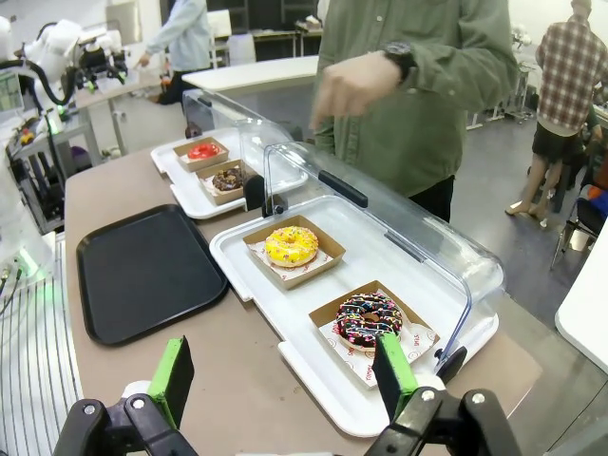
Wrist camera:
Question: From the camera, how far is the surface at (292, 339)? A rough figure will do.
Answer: 48 cm

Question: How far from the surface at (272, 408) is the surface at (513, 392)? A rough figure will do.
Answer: 32 cm

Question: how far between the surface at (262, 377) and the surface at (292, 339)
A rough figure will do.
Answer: 7 cm

